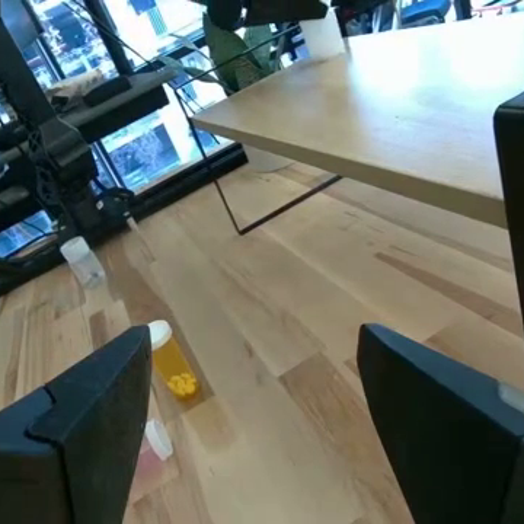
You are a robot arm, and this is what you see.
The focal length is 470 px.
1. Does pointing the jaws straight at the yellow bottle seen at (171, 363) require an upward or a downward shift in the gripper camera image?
Down.
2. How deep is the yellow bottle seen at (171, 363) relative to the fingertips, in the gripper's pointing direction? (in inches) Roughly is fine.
Around 8 inches.
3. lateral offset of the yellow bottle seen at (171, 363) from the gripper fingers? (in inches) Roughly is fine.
Left 2 inches.
